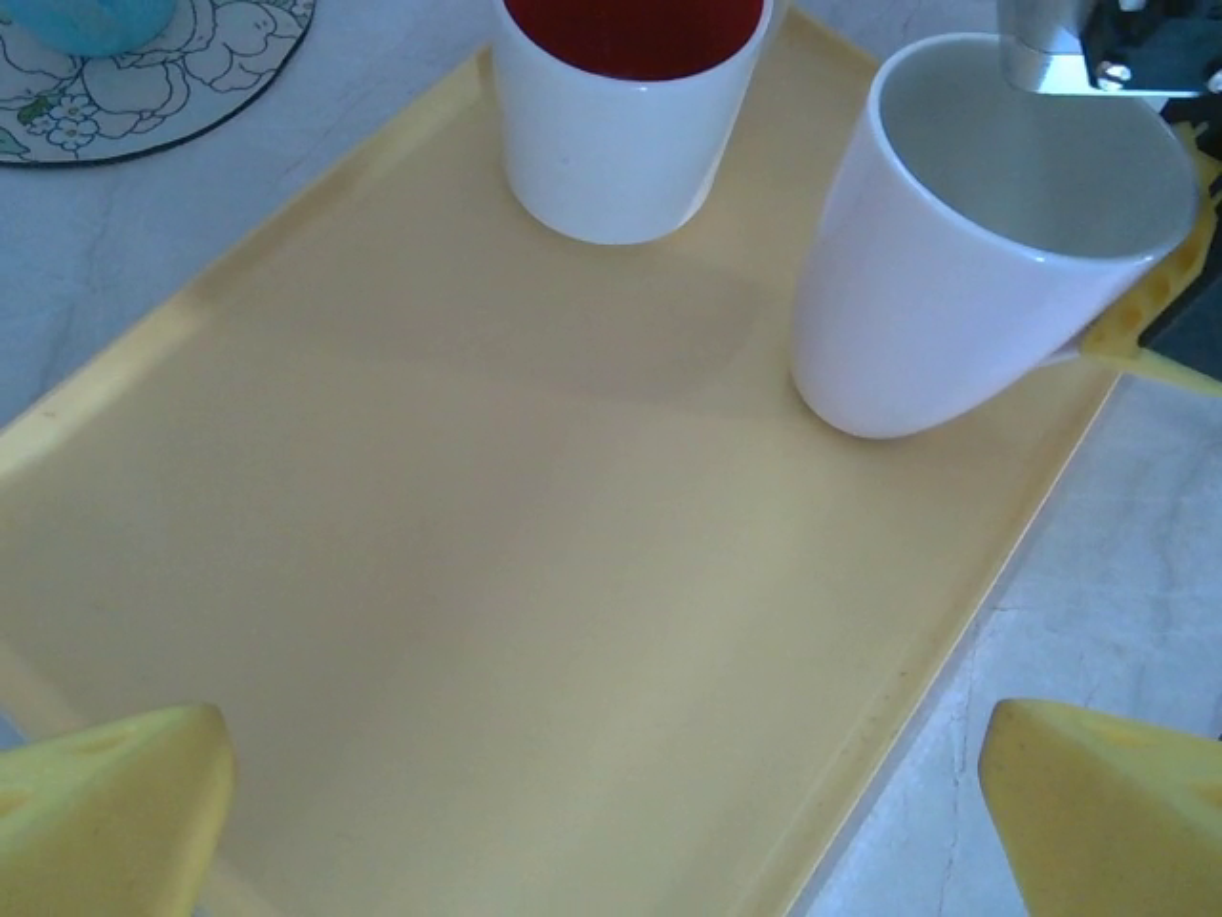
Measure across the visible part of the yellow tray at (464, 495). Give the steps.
Actual size: about 27.7 cm
Opposite edges: (295, 205), (816, 859)
Apparent size = sqrt((816 - 295)^2 + (859 - 205)^2) = 836 px
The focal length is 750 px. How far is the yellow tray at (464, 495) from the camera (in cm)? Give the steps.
Distance from the camera = focal length * actual size / apparent size = 750 * 27.7 / 836 = 24.9 cm
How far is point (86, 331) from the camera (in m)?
0.258
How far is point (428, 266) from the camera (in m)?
0.274
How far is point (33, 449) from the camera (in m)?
0.237
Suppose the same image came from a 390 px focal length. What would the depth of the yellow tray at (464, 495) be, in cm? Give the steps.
Distance from the camera = focal length * actual size / apparent size = 390 * 27.7 / 836 = 12.9 cm
